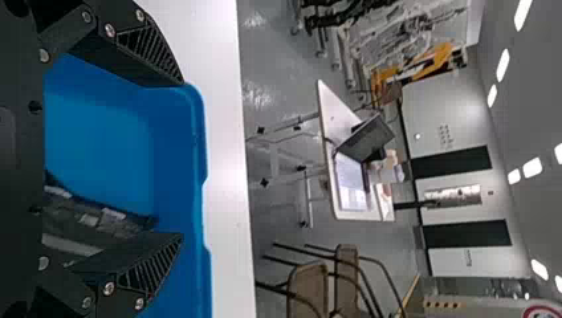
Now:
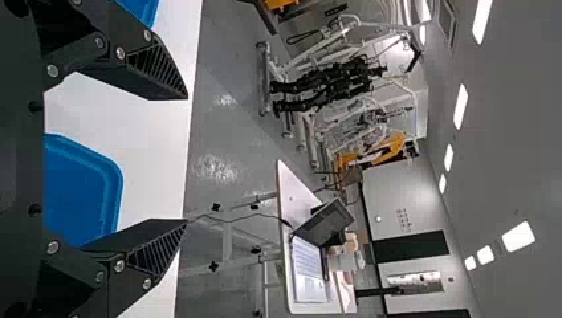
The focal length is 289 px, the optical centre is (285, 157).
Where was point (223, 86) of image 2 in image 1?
[252, 6]
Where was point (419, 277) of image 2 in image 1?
[457, 191]
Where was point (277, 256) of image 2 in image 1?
[320, 172]
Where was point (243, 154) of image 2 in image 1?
[278, 78]
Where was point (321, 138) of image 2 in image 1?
[357, 54]
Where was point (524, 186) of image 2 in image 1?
out of view
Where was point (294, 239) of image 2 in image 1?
[338, 155]
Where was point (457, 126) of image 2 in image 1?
[518, 27]
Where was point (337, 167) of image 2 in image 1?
[374, 85]
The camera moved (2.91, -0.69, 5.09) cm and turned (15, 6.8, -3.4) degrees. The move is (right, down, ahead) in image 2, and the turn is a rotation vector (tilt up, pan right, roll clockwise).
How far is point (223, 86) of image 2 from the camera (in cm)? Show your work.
Same point in image 1: (252, 6)
Lens distortion: small
Without the rotation = (252, 6) rotated by (-15, -6.8, 3.4) degrees = (228, 88)
Parallax in x = 228 − 223 = 5 px, too small to triangulate
Depth ≈ 249.4 cm
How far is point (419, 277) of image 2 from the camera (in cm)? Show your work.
Same point in image 1: (457, 191)
Lens distortion: small
Without the rotation = (457, 191) rotated by (-15, -6.8, 3.4) degrees = (419, 277)
Parallax in x = 419 − 419 = 0 px, too small to triangulate
Depth ≈ 794.9 cm
